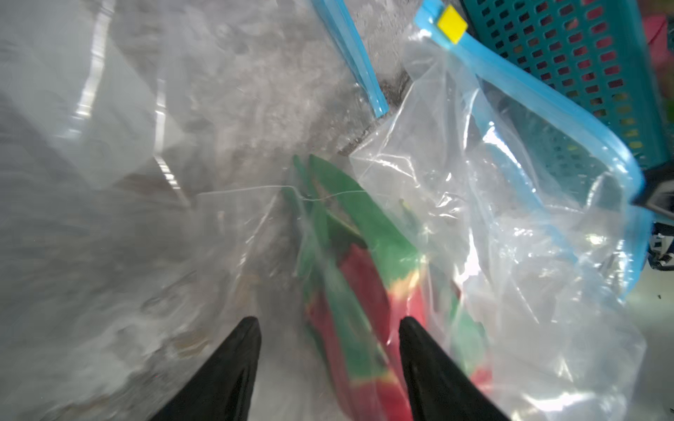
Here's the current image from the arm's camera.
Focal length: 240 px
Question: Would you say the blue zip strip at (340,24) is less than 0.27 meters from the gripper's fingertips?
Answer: yes

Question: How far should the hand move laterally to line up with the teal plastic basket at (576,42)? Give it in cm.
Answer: Estimate: 19.8 centimeters to the right.

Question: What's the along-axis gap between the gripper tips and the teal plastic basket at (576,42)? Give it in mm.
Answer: Around 160 millimeters forward.

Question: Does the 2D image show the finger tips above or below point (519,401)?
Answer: The finger tips appear above point (519,401) in the 2D image.

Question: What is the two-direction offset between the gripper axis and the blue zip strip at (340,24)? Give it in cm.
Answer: Move 0.6 centimeters to the right and 11.7 centimeters up.

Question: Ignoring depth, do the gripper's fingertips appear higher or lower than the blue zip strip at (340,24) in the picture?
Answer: In the picture, the gripper's fingertips appear lower than the blue zip strip at (340,24).

